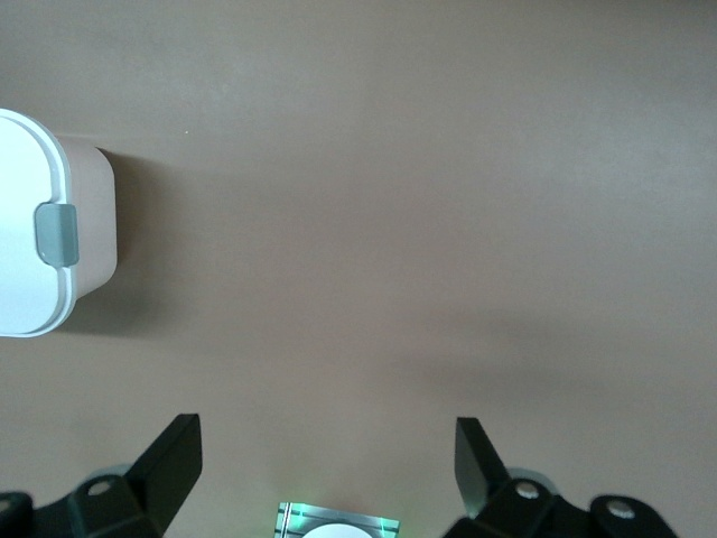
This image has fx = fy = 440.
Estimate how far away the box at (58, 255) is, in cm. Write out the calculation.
Real size ≈ 19.8 cm
Opposite edges: (58, 139), (58, 325)
Size in pixels = 325 − 139 = 186 px
Distance from the camera = focal length × real size / size in pixels = 440 × 19.8 / 186 = 46.8 cm
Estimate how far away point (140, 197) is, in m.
0.584
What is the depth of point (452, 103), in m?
0.556
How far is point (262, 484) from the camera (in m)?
0.677
